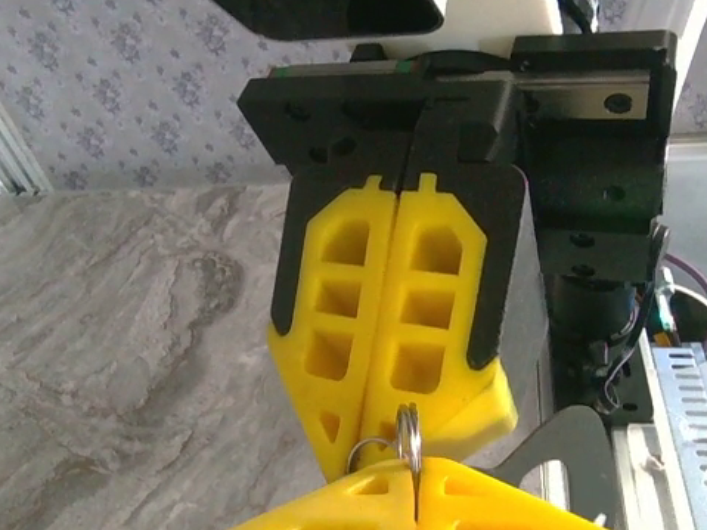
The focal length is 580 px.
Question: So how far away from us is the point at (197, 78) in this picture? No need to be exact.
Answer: 76 cm.

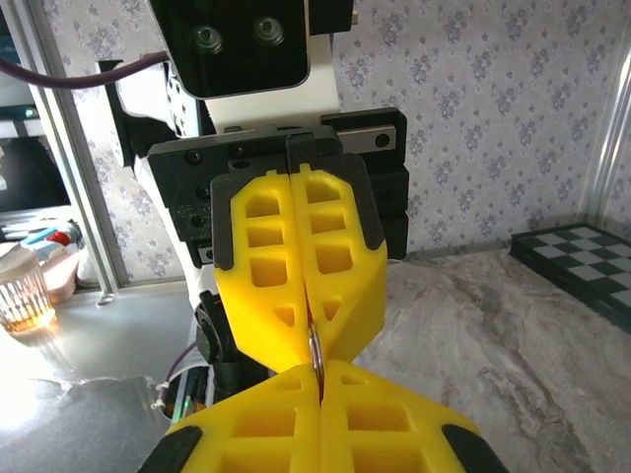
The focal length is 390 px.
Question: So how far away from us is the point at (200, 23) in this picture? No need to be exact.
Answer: 11 cm.

